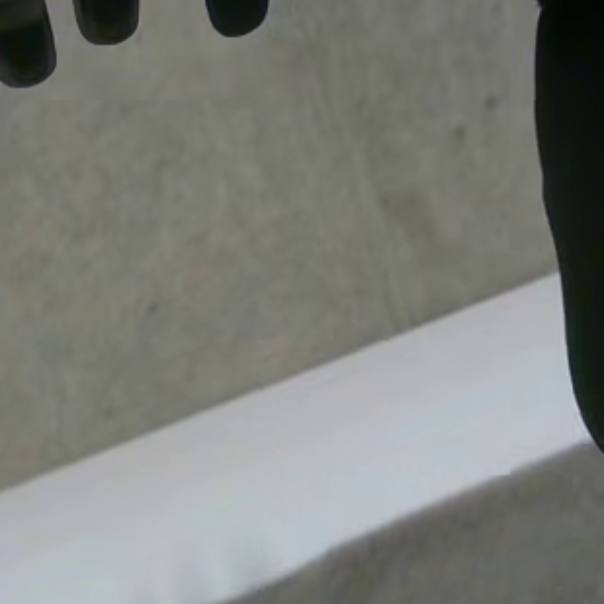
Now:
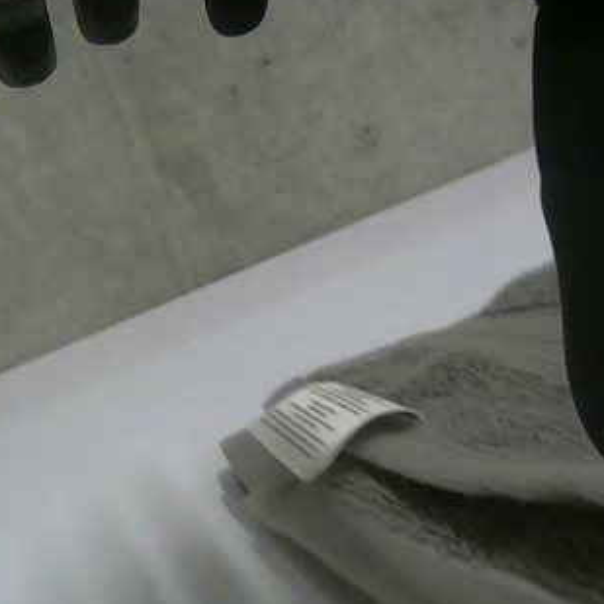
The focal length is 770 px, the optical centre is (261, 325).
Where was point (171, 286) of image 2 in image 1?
[387, 324]
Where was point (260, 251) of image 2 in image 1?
[476, 291]
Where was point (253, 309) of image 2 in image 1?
[491, 359]
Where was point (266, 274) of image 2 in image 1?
[490, 318]
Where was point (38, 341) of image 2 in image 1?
[259, 373]
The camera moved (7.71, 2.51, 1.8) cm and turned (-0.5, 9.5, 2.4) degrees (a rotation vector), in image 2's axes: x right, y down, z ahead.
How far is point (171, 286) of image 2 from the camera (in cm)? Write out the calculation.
Match in image 1: (387, 324)
Lens distortion: small
With the camera's turn undone = (387, 324) rotated by (0.5, -9.5, -2.4) degrees = (258, 315)
Parallax in x = 258 - 171 = 87 px
Pixels from centre = 258 - 261 = -3 px
Depth = (focal length * move right - pixels from centre * move ahead) / parallax = (770 * 7.71 - (-3) * 1.8) / 87 = (5936.7 - (-5.4)) / 87 = 5942.1 / 87 = 68.3 cm
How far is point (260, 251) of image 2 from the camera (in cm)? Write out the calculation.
Match in image 1: (476, 291)
Lens distortion: small
With the camera's turn undone = (476, 291) rotated by (0.5, -9.5, -2.4) degrees = (342, 279)
Parallax in x = 342 - 260 = 82 px
Pixels from centre = 342 - 261 = 81 px
Depth = (focal length * move right - pixels from centre * move ahead) / parallax = (770 * 7.71 - 81 * 1.8) / 82 = (5936.7 - 145.8) / 82 = 5790.9 / 82 = 70.6 cm
